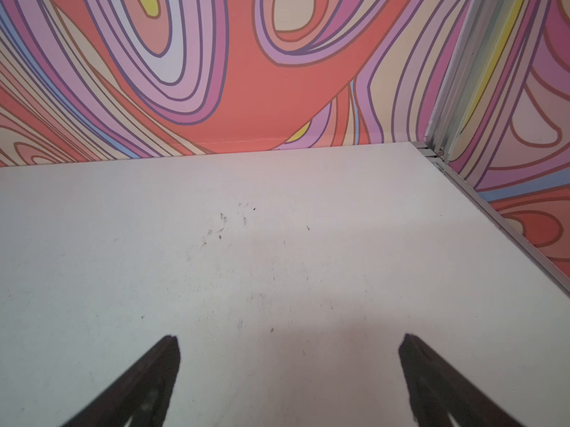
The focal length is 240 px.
### Estimate how far pixel (299, 195) lies from pixel (178, 65) in the physical scene.
A) 13.2 centimetres B) 6.6 centimetres C) 26.4 centimetres D) 52.7 centimetres
C)

### I wonder if pixel (133, 409) is further away from the camera than pixel (393, 320).
A) No B) Yes
A)

### Tell me how far into the scene pixel (178, 65) sits, measured from the camera.
A) 72.1 centimetres B) 36.1 centimetres
B)

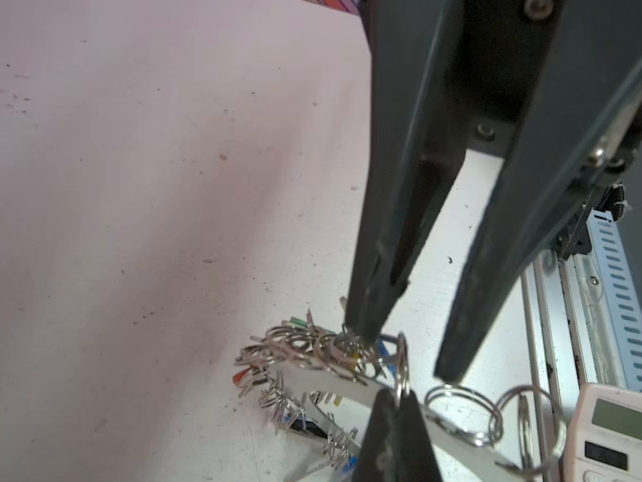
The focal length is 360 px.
### Estimate how far pixel (514, 237) lies from pixel (125, 107) in the physical scene.
A) 44.7 centimetres B) 89.6 centimetres
A)

### I wonder if pixel (207, 392) is further away from the camera than pixel (514, 237).
A) Yes B) No
A)

### Tell me how far into the scene pixel (502, 412) sits, measured from the camera.
A) 58.8 centimetres B) 28.0 centimetres C) 123.5 centimetres D) 259.4 centimetres
B)

